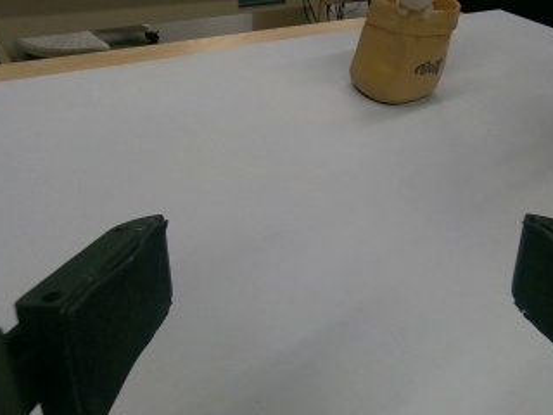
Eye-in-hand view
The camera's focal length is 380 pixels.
[INFO] pixel column 439, row 334 distance from viewpoint: 166 millimeters
[INFO] Distance (the distant cup @ column 401, row 52, pixel column 408, row 391): 254 millimeters
[INFO] far object the distant cup @ column 401, row 52 vs pixel column 270, row 232: the distant cup @ column 401, row 52
[INFO] distance between pixel column 208, row 28 and pixel column 464, row 19: 1757 millimeters
[INFO] pixel column 318, row 225 camera depth: 215 millimeters
